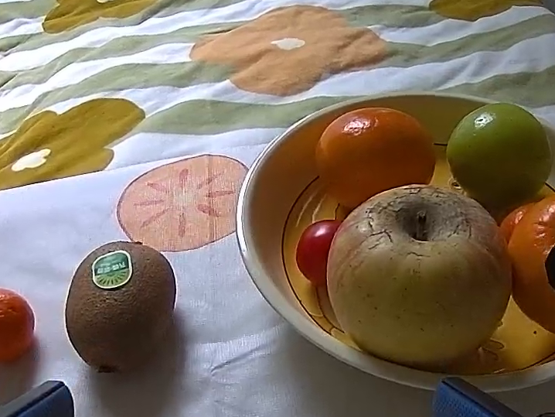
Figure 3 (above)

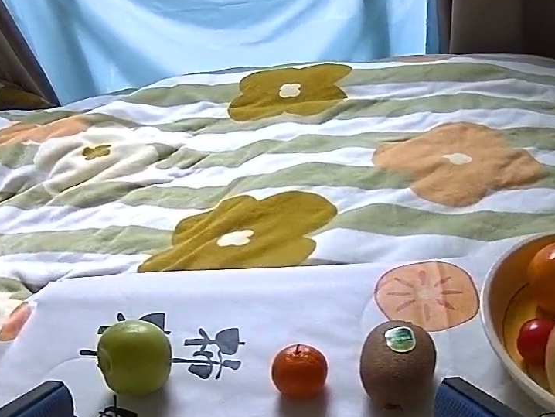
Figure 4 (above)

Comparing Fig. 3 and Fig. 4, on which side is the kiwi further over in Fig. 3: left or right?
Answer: left
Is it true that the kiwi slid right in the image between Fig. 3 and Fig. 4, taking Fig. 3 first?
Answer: yes
